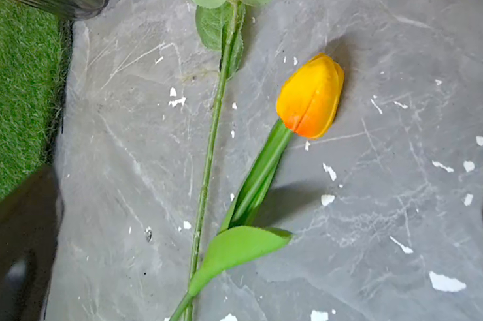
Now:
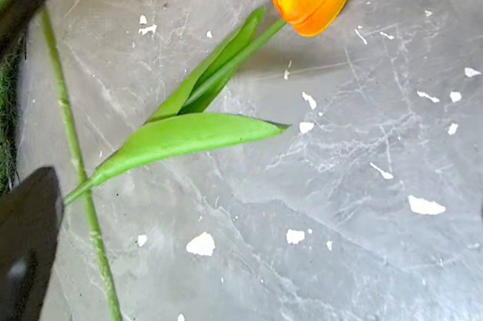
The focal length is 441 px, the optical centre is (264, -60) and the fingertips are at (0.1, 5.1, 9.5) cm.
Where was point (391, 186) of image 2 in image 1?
[412, 262]
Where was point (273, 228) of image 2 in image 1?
[297, 308]
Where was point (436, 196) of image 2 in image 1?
[457, 271]
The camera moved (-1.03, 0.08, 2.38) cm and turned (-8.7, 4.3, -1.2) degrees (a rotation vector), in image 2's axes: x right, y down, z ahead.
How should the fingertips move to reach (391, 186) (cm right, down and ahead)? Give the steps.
Same point in image 1: (412, 262)
Lens distortion: small
With the camera's turn undone = (412, 262) rotated by (8.7, -4.3, 1.2) degrees = (359, 166)
Parallax in x = 359 - 391 = -32 px
Pixels from centre = 359 - 264 = 95 px
Depth = (focal length * move right - pixels from centre * move ahead) / parallax = (441 * (-1.03) - 95 * 2.38) / (-32) = (-454.23 - 226.1) / (-32) = -680.33 / (-32) = 21.3 cm
Right of the camera ≈ 6.1 cm
Down from the camera ≈ 11.2 cm
From the fingertips = (right, down, depth) - fingertips = (6.1, 11.2, 21.3) - (0.1, 5.1, 9.5) = (6.0, 6.1, 11.8) cm
If I closed now, would that point be between the fingertips? no
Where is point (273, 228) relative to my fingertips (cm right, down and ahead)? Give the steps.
Same point in image 1: (297, 308)
Lens distortion: small, but non-square pixels can throw off triangulation
Estimated depth ≈ 24.9 cm
Right of the camera ≈ 0.5 cm
Down from the camera ≈ 15.2 cm
From the fingertips = (right, down, depth) - fingertips = (0.5, 15.2, 24.9) - (0.1, 5.1, 9.5) = (0.4, 10.1, 15.4) cm
If I closed now, would that point be between the fingertips? no
